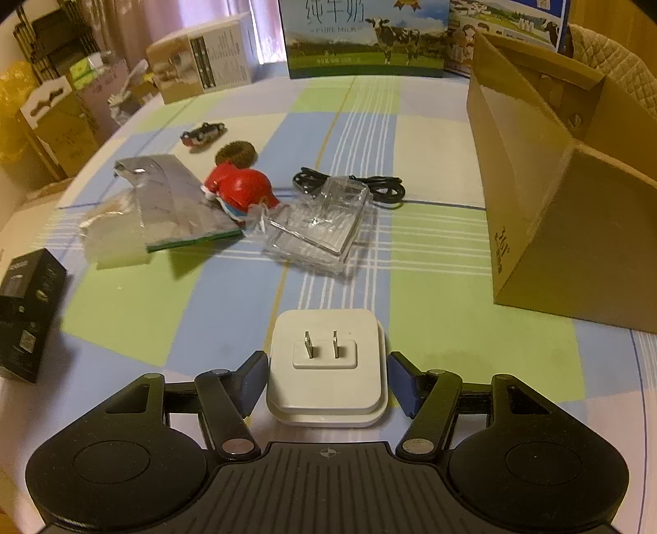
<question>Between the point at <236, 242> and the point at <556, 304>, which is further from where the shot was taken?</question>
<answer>The point at <236, 242> is further.</answer>
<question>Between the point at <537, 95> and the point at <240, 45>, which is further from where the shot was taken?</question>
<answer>The point at <240, 45> is further.</answer>
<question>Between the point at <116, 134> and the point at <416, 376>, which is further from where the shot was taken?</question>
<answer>The point at <116, 134> is further.</answer>
